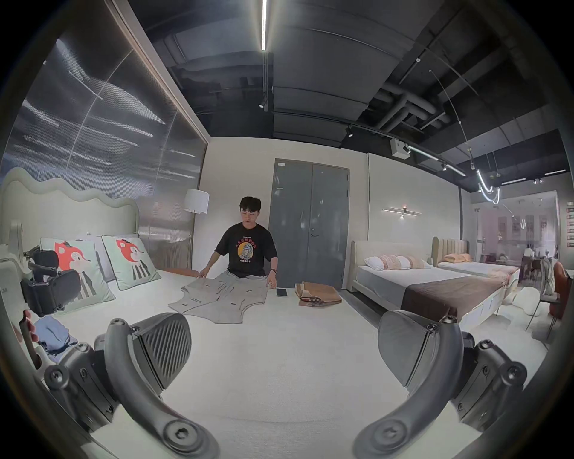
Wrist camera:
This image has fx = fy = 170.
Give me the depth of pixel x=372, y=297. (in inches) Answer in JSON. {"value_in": 82.3}
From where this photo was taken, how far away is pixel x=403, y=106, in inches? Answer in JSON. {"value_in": 80.8}
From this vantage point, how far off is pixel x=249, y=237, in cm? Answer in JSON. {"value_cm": 157.5}
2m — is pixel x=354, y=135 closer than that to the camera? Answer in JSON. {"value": false}
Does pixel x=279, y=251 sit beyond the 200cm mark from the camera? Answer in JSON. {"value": true}
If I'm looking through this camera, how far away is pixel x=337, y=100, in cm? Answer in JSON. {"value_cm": 179.8}
